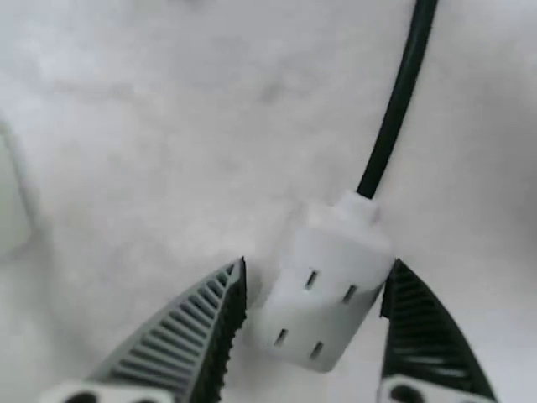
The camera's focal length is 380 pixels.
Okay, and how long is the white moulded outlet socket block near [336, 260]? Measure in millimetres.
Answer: roughly 57 millimetres
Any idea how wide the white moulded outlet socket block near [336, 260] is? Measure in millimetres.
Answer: roughly 31 millimetres
